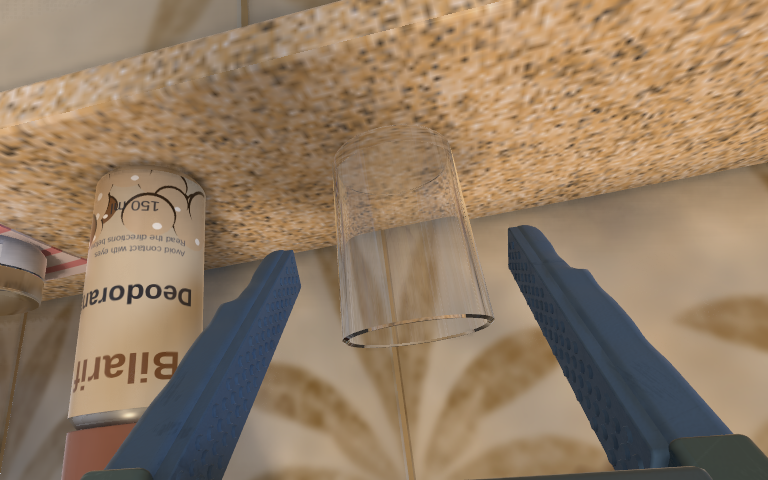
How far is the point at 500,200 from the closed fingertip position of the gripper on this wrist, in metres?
0.141

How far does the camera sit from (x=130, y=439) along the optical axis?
0.281ft

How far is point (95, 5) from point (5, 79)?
0.054 meters

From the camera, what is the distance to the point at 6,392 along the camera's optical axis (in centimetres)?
33.6

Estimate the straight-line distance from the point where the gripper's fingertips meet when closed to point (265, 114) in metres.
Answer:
0.080

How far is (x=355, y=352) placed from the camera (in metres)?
0.295

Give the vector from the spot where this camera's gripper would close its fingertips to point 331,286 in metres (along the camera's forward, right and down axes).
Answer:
(0.146, -0.044, 0.027)

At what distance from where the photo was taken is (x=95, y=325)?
6.69 inches

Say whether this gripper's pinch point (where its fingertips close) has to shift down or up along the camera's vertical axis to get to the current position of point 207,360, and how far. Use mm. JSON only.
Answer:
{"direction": "down", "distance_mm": 22}

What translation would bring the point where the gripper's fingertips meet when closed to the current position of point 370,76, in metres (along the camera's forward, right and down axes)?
(-0.003, -0.012, -0.069)

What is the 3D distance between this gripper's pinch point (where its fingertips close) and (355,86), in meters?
0.069

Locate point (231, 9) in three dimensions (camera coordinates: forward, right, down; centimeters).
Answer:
(18.9, -6.6, -10.0)

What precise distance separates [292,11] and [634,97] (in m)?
0.157

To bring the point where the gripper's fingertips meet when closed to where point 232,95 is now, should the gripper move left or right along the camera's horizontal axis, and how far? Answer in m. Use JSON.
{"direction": "left", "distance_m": 0.064}

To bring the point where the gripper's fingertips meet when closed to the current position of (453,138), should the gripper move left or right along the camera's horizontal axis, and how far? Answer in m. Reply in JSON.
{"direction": "right", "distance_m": 0.027}

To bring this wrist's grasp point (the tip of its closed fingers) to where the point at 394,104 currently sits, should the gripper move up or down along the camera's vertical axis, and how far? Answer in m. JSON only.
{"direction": "up", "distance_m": 0.064}

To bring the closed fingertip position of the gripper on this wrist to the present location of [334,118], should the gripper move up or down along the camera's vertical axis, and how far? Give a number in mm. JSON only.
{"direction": "up", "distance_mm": 59}

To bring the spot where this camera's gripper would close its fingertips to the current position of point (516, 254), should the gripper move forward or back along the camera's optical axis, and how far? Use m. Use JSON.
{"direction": "back", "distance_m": 0.020}

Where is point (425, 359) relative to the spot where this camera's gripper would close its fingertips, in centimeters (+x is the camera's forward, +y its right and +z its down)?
(11.7, 2.1, 7.1)

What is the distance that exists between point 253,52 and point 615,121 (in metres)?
0.172
